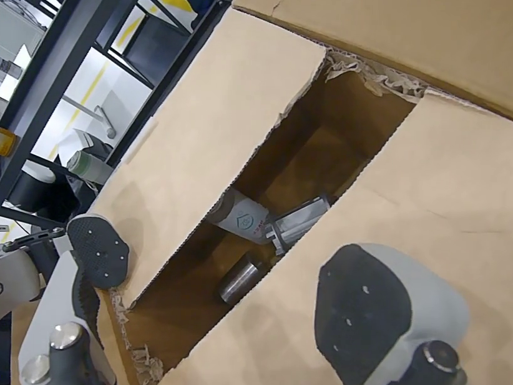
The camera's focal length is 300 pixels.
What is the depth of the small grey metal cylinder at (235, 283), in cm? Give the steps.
Actual span ≈ 5.8 cm
Edge pixels: (221, 300), (259, 259)
Span in pixels = sqrt((259 - 221)^2 + (300 - 259)^2) = 56 px
Distance = focal length * actual span / span in pixels = 300 * 5.8 / 56 = 31.1 cm
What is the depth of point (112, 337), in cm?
20.3
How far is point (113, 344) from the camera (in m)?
0.200
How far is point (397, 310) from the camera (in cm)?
7.4
